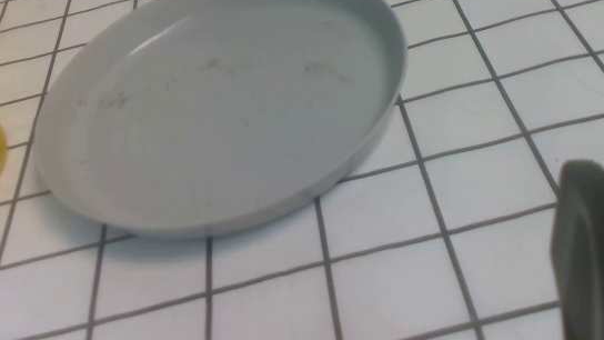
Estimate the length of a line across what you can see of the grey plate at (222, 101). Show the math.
Real span ≈ 18.8 cm
Opposite edges: (36, 162), (406, 49)
Span in pixels = √((406 - 36)² + (162 - 49)²) = 387 px
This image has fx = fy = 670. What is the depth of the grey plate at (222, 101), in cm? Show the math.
Depth = focal length × real span / span in pixels = 670 × 18.8 / 387 = 32.5 cm
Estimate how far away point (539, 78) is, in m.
0.329
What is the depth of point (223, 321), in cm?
26.2
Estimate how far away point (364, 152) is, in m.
0.304
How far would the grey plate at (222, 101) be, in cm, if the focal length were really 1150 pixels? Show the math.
Depth = focal length × real span / span in pixels = 1150 × 18.8 / 387 = 55.9 cm
